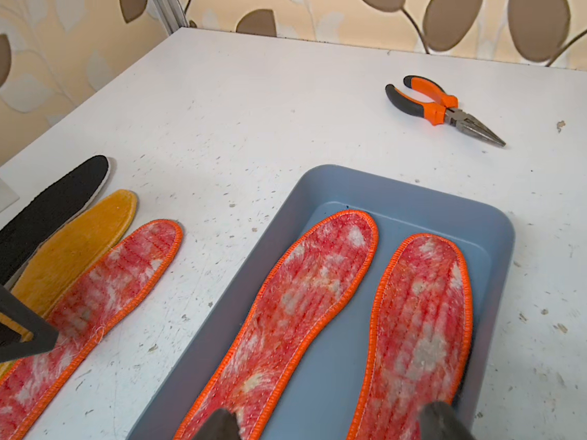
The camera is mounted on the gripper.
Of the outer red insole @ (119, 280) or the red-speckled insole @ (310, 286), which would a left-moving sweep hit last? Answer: the outer red insole
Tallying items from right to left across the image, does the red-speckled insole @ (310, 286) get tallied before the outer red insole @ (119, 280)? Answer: yes
